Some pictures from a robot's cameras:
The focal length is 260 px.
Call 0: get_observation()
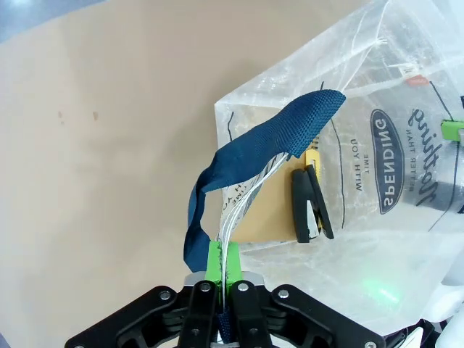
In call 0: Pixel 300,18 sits 41.9 cm from the camera.
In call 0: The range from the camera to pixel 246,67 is 39.5 cm.
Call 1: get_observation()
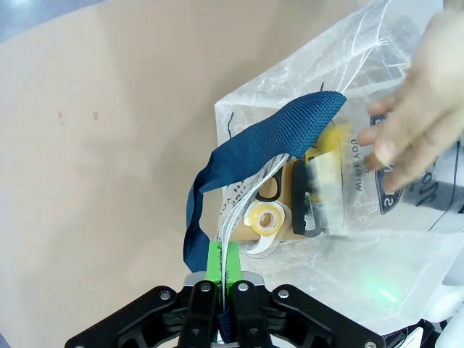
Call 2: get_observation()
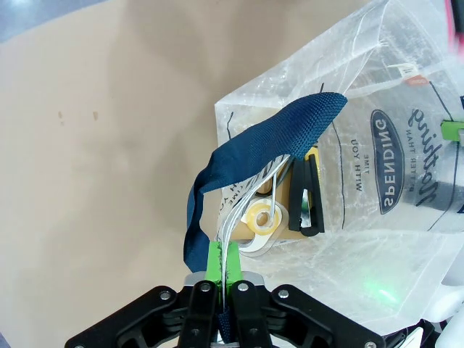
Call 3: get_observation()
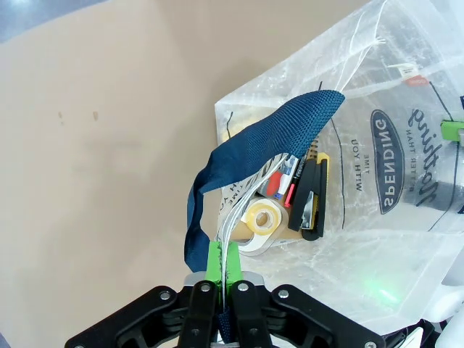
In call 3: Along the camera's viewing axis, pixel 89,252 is 34.5 cm out.
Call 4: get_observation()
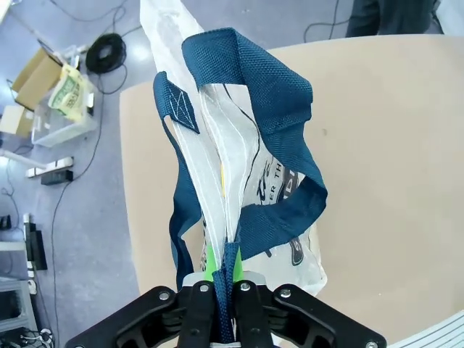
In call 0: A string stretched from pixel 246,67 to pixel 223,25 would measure 8.1 cm.
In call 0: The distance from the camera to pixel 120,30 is 33.5 cm.
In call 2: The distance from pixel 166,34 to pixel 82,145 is 21.0 cm.
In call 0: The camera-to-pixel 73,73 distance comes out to 32.1 cm.
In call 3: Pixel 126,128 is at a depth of 35.3 cm.
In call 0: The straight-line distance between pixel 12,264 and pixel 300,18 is 66.3 cm.
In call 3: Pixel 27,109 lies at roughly 30.4 cm from the camera.
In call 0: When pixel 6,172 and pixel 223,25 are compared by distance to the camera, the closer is pixel 6,172.
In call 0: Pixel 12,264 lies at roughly 30.4 cm from the camera.
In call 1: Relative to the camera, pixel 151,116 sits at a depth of 36.2 cm.
